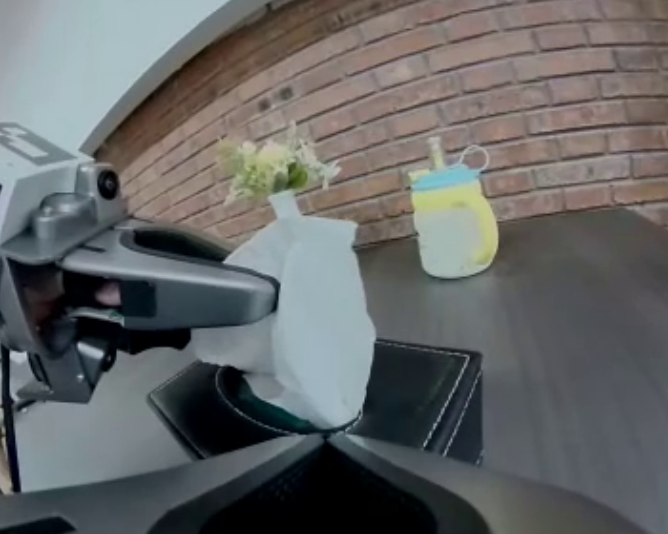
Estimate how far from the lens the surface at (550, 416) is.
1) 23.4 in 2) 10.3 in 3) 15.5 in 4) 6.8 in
4) 6.8 in
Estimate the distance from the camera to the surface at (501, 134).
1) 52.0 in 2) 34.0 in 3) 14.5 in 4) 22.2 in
4) 22.2 in
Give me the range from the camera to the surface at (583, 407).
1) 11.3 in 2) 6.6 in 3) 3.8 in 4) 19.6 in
2) 6.6 in
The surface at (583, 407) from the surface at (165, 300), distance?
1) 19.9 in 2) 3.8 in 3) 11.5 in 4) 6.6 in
3) 11.5 in
